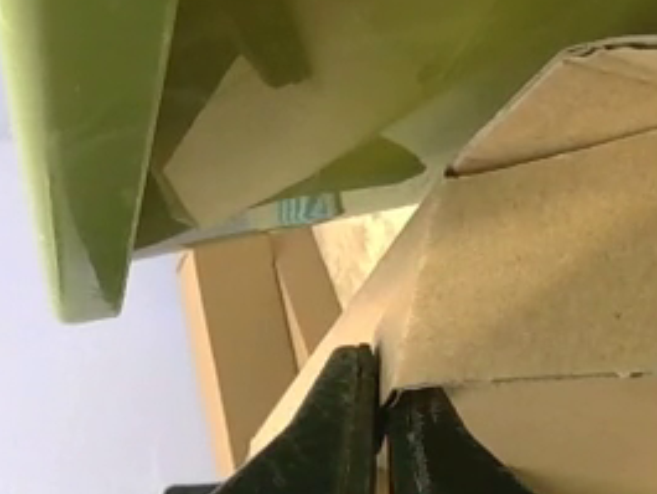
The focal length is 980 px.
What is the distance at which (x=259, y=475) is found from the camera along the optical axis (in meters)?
0.10

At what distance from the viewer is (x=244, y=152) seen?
0.14m

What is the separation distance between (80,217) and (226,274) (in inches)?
19.85

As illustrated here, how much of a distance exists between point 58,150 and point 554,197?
0.179ft

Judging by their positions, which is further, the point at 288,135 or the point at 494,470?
the point at 288,135

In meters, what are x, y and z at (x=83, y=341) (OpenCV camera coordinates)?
(-0.211, 0.081, 0.858)

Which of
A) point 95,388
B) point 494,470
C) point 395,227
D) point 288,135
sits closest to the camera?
point 494,470

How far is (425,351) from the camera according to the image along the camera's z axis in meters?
0.12

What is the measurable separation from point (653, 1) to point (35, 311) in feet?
2.62

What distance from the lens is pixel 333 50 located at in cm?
11.6

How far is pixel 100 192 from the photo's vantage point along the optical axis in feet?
0.40

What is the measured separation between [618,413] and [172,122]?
13.2cm

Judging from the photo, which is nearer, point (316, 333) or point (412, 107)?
point (412, 107)

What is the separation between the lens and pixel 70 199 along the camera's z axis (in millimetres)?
121

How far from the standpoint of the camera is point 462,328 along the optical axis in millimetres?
115

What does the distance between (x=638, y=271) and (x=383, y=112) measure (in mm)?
52

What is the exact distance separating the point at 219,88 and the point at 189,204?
0.147 feet

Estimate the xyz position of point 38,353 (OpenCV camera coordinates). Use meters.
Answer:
(-0.246, 0.091, 0.846)

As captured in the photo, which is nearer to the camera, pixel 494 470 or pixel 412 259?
pixel 494 470

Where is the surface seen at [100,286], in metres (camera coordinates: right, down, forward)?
(-0.037, 0.007, 0.163)

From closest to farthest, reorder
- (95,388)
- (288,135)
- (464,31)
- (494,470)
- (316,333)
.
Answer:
(494,470) → (464,31) → (288,135) → (316,333) → (95,388)

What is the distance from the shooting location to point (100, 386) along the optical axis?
2.768 ft

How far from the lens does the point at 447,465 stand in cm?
9.6
